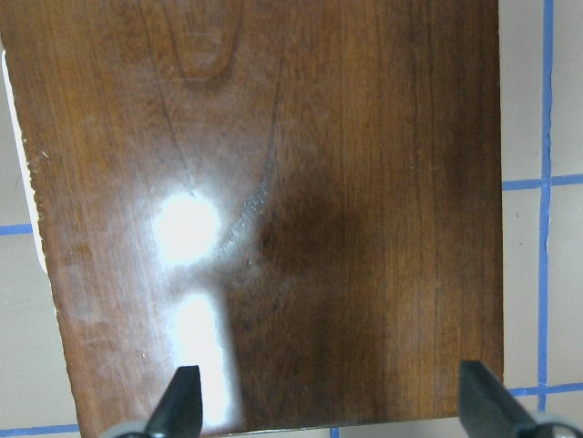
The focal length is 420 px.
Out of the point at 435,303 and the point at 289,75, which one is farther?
the point at 435,303

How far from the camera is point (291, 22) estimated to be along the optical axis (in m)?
0.220

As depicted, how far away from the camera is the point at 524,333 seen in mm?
473

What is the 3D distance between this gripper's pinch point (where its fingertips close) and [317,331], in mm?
89

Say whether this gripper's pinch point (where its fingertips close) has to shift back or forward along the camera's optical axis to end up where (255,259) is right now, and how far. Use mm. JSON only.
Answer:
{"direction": "forward", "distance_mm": 81}

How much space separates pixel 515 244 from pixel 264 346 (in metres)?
0.331

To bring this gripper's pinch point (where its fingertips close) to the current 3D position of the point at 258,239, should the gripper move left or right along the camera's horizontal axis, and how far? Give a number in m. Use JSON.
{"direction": "left", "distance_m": 0.033}

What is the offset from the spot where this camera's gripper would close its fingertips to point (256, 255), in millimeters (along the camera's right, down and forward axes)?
(-34, -38, 81)

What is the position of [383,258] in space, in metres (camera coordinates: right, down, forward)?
(0.051, 0.022, 0.242)

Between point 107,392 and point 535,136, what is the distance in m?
0.447

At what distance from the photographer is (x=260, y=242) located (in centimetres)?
24.0

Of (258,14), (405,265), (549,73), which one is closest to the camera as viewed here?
(258,14)

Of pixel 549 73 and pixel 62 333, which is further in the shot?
pixel 549 73

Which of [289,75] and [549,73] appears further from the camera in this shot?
[549,73]

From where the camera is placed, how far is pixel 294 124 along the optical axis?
0.750ft

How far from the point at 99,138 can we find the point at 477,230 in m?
0.215

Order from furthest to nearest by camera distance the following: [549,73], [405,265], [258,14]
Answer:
[549,73]
[405,265]
[258,14]

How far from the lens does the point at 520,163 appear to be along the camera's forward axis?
44.0 centimetres

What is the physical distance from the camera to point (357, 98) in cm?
22.7

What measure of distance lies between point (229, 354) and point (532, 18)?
42.3 centimetres

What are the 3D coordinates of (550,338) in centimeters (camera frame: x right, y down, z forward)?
(28.9, 13.3, 47.4)

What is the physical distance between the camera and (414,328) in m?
0.249

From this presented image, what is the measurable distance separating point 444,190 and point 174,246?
15.5 cm

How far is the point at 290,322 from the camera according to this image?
248mm

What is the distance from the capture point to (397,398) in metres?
0.257

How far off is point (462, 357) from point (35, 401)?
1.584 ft

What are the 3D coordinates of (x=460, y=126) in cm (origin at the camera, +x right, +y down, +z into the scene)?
(9.0, -5.1, 22.9)
